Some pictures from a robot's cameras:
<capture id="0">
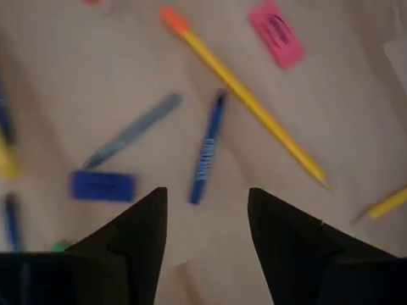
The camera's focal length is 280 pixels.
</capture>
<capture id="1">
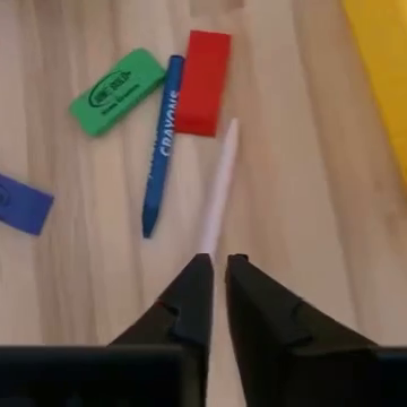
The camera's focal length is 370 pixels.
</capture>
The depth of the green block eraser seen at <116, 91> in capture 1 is 18.4 centimeters.
